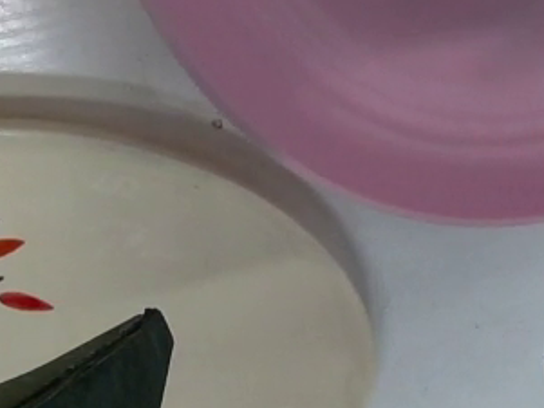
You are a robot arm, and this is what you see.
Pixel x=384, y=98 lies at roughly 18.5 cm from the camera.
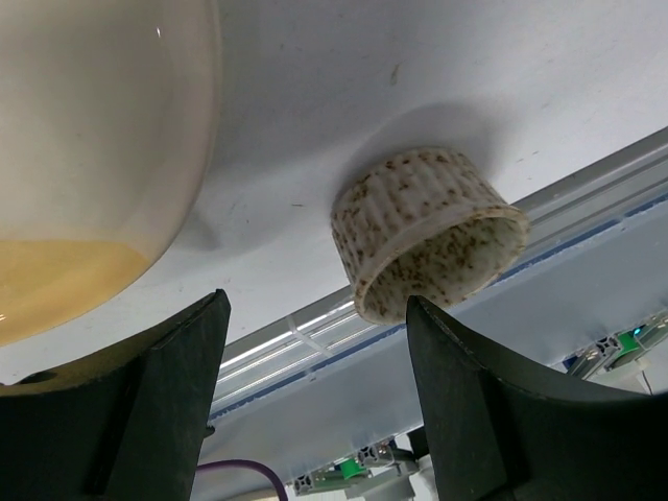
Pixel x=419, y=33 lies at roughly 11.7 cm from the camera.
